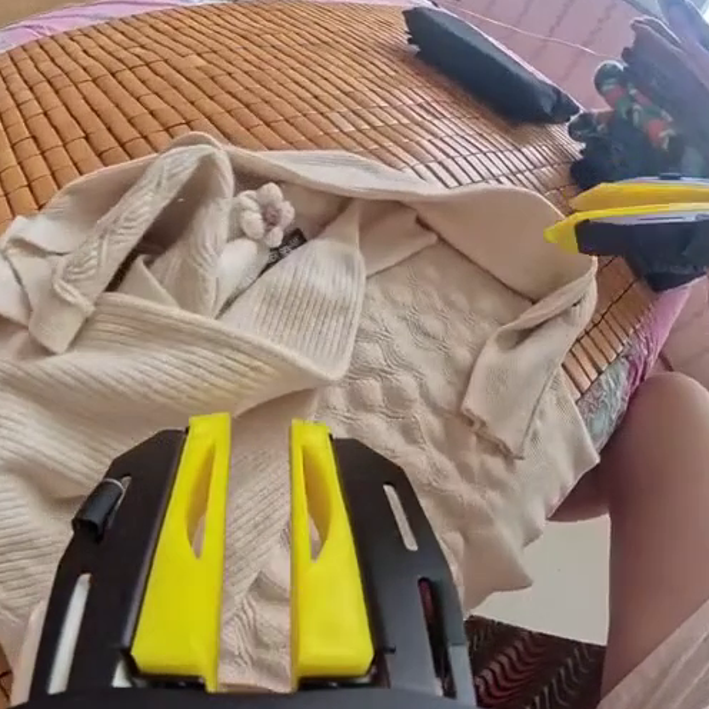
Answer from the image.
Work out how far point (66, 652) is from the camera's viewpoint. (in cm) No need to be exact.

4 centimeters

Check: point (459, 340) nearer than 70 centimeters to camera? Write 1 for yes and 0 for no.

1

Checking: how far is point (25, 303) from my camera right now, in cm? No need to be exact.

19 centimeters

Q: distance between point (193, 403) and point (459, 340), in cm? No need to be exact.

19 centimeters

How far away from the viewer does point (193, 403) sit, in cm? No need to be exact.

18 centimeters

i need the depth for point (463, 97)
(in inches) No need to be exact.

22 inches

